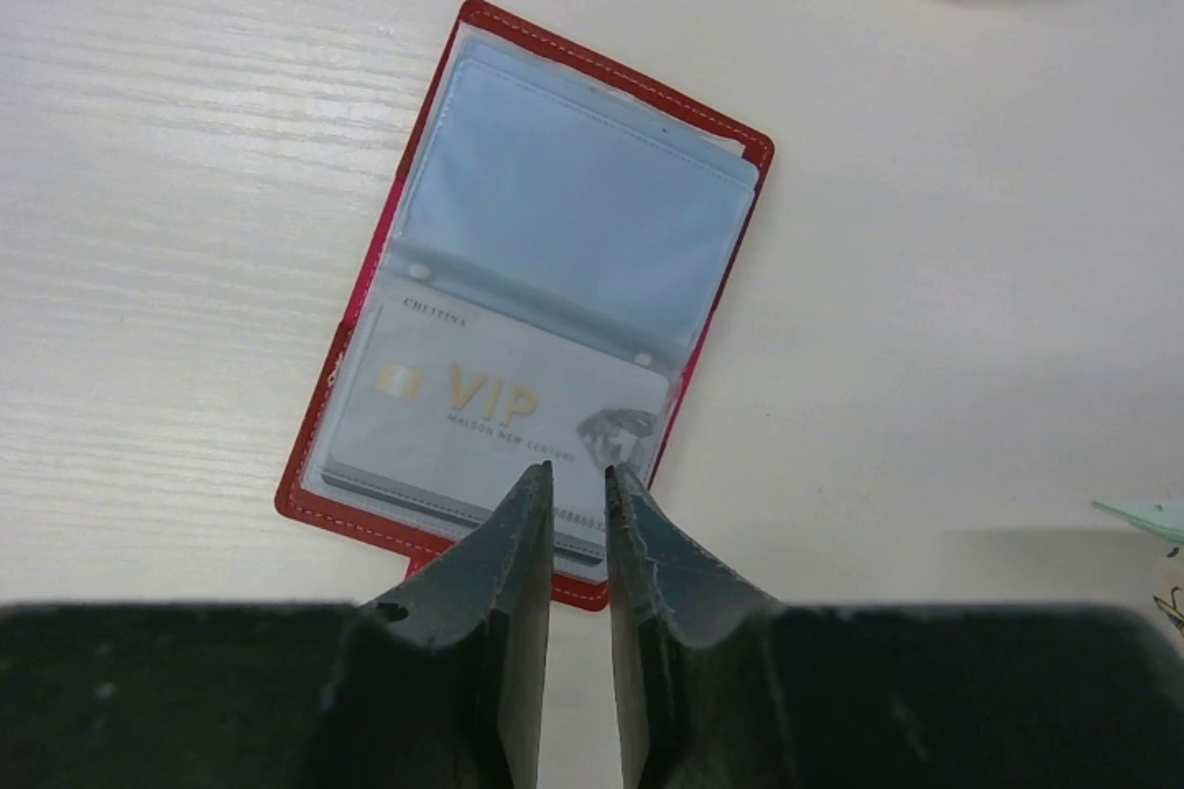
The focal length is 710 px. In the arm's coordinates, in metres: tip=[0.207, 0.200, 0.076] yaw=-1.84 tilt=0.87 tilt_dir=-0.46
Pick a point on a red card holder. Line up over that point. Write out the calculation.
Red card holder: at (309, 508)
Where the gripper would land: (534, 446)
Offset right in the image: about -0.063 m
Offset up in the image: about -0.017 m
Image right, in the arm's axes = (cos(yaw), sin(yaw)) = (cos(-1.84), sin(-1.84)) = (-0.266, -0.964)
Image up, in the arm's axes = (-sin(yaw), cos(yaw)) = (0.964, -0.266)
Move = offset right * image right + offset up * image up = -0.063 * (-0.266, -0.964) + (-0.017) * (0.964, -0.266) = (0.000, 0.065) m
New position = tip + move = (0.207, 0.200) + (0.000, 0.065) = (0.207, 0.265) m
Distance to move = sqrt(0.000^2 + 0.065^2) = 0.065 m
Lined up before the move (within 0.02 m)? 0.065 >= 0.02, so no
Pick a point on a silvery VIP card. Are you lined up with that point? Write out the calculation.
Silvery VIP card: at (474, 398)
Where the gripper would land: (534, 446)
Offset right in the image: about -0.017 m
Offset up in the image: about 0.014 m
Image right, in the arm's axes = (cos(yaw), sin(yaw)) = (cos(-1.84), sin(-1.84)) = (-0.266, -0.964)
Image up, in the arm's axes = (-sin(yaw), cos(yaw)) = (0.964, -0.266)
Move = offset right * image right + offset up * image up = -0.017 * (-0.266, -0.964) + 0.014 * (0.964, -0.266) = (0.018, 0.013) m
New position = tip + move = (0.207, 0.200) + (0.018, 0.013) = (0.225, 0.213) m
Distance to move = sqrt(0.018^2 + 0.013^2) = 0.022 m
Lined up (within 0.02 m)? 0.022 >= 0.02, so no
